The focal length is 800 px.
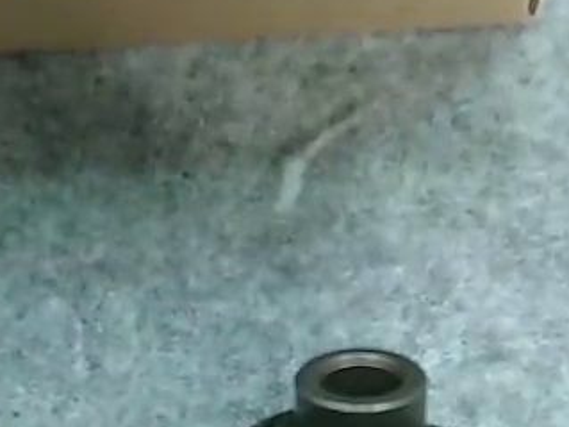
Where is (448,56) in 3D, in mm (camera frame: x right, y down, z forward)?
(32, -30, 155)

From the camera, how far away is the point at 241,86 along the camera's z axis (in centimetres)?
16.5

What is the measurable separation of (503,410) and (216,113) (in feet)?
0.264

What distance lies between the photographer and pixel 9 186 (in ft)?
0.570

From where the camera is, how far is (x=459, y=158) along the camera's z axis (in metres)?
0.153

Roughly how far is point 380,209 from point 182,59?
50 millimetres

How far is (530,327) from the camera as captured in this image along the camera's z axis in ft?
0.478

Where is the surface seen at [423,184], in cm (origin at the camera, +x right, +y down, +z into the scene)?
(2.7, -0.6, 15.4)

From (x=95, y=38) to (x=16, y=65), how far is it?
0.022 meters

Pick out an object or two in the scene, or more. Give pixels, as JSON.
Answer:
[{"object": "short black sleeve", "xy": [359, 399]}]

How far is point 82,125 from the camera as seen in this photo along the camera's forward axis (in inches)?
6.75

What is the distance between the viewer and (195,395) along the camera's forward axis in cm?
16.0

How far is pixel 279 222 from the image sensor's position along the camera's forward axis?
0.524 feet

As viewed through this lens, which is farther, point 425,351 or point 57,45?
point 57,45

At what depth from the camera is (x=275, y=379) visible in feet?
0.512

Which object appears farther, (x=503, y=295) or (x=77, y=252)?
(x=77, y=252)

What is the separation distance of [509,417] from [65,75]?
111 millimetres

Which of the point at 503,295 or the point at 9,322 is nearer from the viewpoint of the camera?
the point at 503,295
